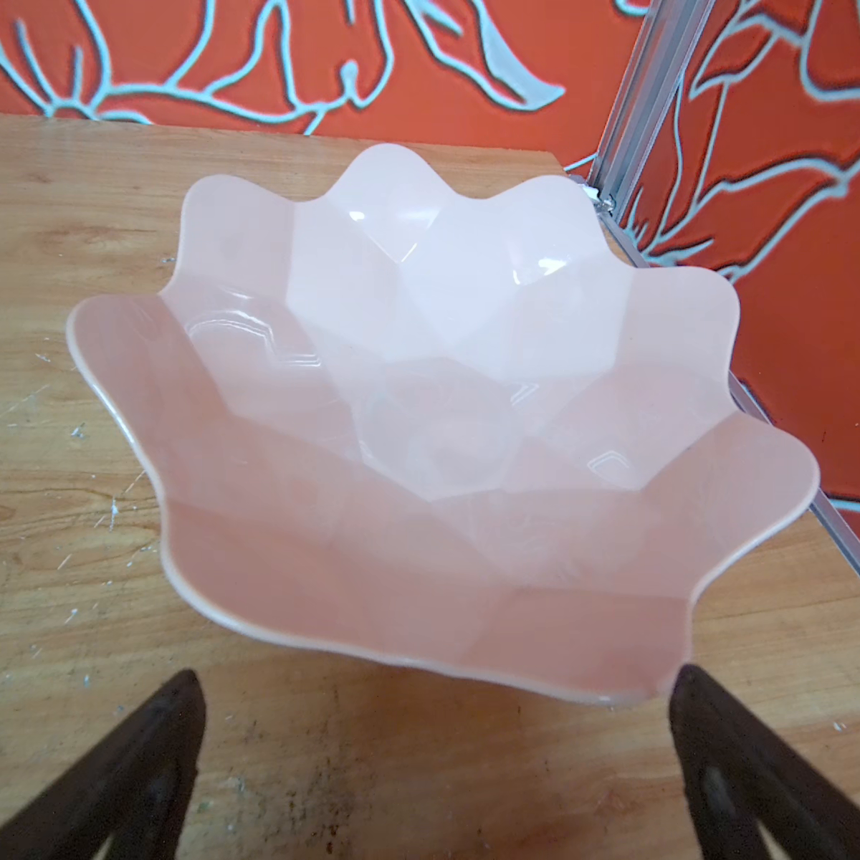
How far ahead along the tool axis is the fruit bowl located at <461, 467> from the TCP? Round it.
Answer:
About 12 cm, forward only.
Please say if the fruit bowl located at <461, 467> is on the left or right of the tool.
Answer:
right
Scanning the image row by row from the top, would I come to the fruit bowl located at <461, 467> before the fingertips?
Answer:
Yes.
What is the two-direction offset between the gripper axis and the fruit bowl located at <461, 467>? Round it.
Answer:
Move 1 cm to the right and 3 cm down.
